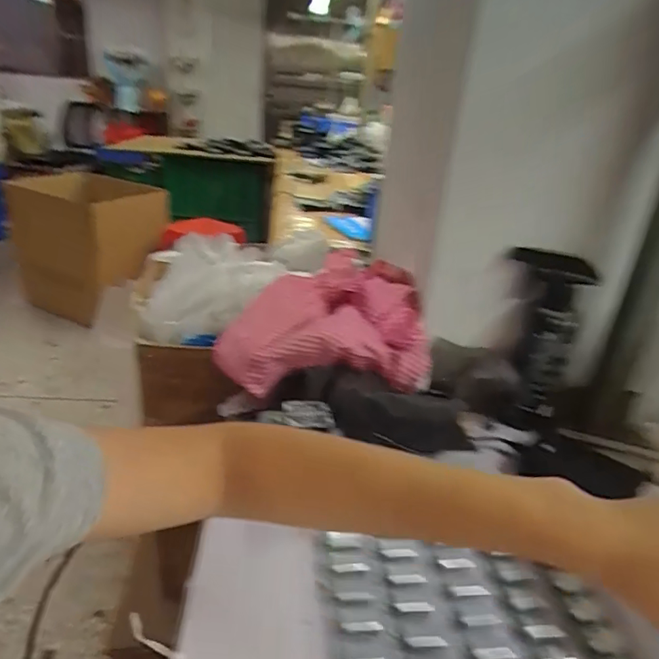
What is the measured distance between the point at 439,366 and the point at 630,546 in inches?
13.70

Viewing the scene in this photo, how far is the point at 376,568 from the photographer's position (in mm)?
390

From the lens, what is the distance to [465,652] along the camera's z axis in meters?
0.338

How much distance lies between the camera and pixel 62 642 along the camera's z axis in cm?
103.9

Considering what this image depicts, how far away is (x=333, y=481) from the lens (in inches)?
11.46

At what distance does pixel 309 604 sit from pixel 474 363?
12.49 inches

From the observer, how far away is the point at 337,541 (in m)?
0.410

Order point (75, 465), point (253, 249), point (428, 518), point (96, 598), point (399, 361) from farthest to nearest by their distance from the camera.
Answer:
1. point (96, 598)
2. point (253, 249)
3. point (399, 361)
4. point (428, 518)
5. point (75, 465)

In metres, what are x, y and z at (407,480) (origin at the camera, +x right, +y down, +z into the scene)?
(0.043, 0.083, 0.279)

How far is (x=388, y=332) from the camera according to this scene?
572 millimetres

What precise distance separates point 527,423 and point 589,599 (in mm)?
230

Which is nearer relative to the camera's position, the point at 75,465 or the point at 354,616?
the point at 75,465

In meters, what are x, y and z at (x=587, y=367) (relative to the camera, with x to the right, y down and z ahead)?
(0.286, 0.042, 0.562)

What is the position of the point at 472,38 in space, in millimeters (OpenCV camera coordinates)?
(146, -297, 519)

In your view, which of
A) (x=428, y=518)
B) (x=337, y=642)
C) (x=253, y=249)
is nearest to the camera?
(x=428, y=518)

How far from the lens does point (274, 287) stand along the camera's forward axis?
0.685 metres

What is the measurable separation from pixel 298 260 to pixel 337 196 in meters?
0.869

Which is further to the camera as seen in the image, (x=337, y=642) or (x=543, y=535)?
(x=337, y=642)

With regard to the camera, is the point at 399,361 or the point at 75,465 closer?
the point at 75,465

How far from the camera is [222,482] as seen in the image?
0.977ft

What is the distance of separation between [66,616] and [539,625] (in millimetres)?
1100

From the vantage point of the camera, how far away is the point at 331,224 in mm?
1354

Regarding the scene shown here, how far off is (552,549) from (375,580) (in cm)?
17.1
